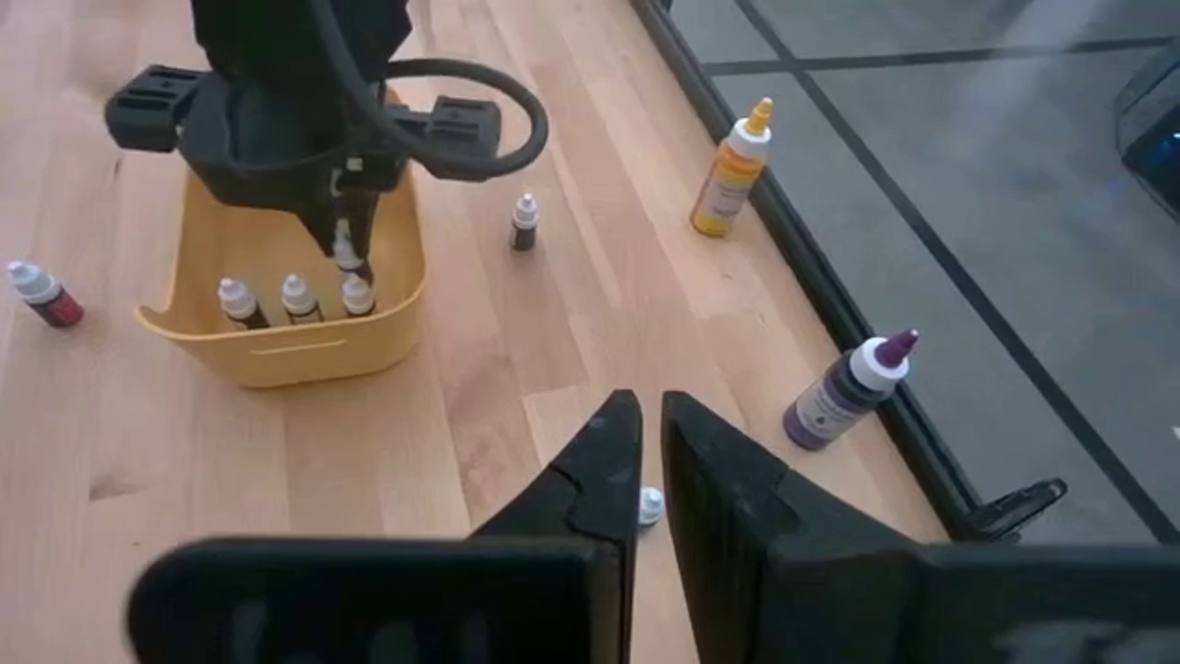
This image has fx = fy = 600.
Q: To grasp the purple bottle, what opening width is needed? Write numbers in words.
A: thirty-two millimetres
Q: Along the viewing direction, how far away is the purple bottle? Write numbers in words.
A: three hundred thirty-six millimetres
